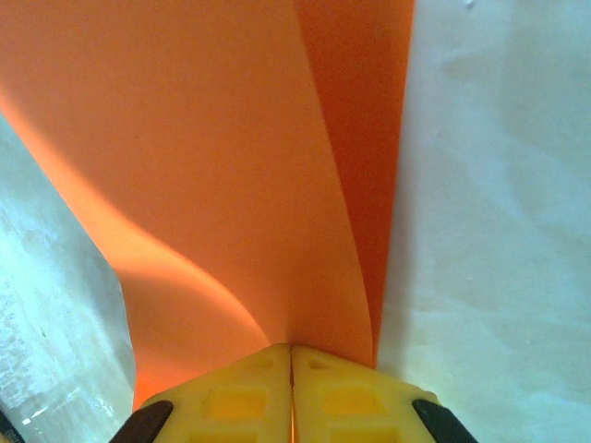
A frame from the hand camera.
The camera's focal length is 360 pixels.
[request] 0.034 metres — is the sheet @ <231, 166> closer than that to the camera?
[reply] no
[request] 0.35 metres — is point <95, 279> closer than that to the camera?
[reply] yes
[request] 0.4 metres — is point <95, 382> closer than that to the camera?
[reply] yes
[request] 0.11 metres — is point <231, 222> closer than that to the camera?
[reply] yes
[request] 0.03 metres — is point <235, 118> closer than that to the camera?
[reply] no
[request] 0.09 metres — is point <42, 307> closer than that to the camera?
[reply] no
